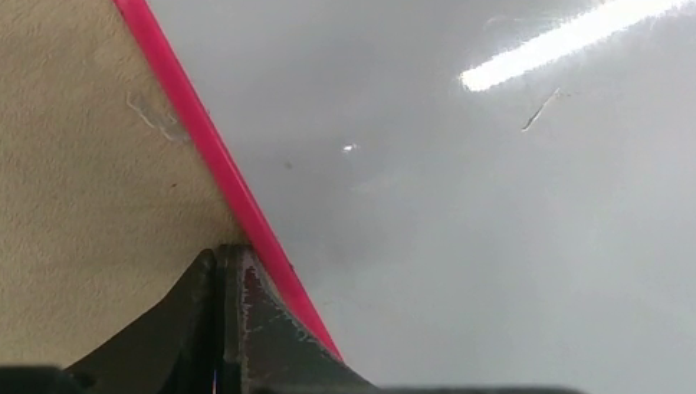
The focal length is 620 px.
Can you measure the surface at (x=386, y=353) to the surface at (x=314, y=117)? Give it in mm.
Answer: 68
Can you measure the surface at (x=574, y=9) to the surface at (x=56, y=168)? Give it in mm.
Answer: 114
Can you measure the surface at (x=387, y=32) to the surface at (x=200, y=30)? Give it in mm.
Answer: 38
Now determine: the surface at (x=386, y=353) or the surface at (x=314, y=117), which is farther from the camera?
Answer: surface at (x=386, y=353)
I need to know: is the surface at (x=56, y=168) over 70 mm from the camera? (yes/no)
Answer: Yes.
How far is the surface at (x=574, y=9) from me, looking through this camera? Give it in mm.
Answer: 127
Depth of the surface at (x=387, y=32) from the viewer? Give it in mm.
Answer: 125
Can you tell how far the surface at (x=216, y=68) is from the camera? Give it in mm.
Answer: 124
